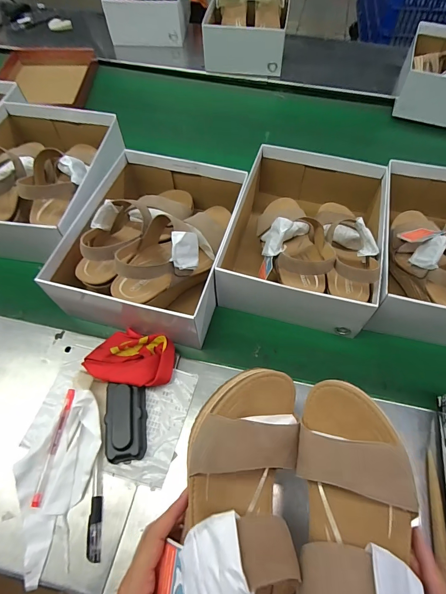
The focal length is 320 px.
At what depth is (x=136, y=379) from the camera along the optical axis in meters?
0.450

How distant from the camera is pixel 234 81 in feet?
3.049

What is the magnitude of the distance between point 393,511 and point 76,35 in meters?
1.487

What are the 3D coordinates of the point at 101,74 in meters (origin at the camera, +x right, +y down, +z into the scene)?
(-0.329, -0.607, 0.926)

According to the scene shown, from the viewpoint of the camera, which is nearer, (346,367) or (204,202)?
(346,367)

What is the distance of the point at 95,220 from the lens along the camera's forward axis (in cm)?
50.6

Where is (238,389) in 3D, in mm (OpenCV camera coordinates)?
(15, 86, 296)

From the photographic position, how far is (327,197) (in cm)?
67.7

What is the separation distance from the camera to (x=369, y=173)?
0.592m

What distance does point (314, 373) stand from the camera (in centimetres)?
49.1

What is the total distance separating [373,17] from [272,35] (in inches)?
69.41

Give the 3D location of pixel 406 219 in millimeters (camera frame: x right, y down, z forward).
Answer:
(338, -142, 582)

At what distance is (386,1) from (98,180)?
225.6 cm

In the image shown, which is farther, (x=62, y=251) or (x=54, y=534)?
(x=62, y=251)

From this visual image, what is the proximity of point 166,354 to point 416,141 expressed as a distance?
834 mm

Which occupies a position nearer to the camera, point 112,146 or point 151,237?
point 151,237

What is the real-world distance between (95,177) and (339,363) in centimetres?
51.7

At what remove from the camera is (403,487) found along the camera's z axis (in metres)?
0.243

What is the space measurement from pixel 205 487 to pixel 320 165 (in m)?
0.568

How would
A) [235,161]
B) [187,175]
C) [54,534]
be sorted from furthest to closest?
[235,161]
[187,175]
[54,534]

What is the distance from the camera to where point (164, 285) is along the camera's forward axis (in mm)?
484

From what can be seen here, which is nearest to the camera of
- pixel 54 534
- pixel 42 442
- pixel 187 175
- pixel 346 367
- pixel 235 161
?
pixel 54 534

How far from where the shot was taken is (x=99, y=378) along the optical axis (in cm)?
45.8
